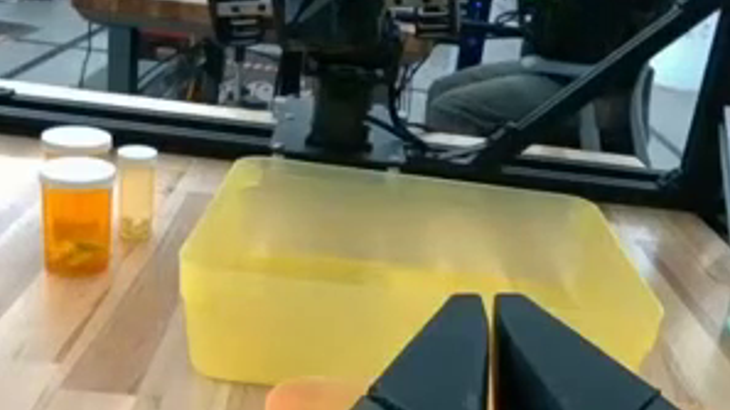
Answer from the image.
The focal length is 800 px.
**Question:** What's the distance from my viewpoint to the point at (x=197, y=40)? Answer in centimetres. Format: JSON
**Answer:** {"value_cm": 190.2}

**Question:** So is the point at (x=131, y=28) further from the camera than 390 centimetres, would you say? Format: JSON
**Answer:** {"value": false}

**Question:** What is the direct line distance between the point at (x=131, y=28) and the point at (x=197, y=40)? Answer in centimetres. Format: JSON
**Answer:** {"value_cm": 15.4}

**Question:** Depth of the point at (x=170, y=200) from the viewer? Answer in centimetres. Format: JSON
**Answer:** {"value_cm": 66.7}

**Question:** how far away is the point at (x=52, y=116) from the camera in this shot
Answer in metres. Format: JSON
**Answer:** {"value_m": 0.780}

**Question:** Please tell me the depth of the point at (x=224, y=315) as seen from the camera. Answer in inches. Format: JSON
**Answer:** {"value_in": 16.2}

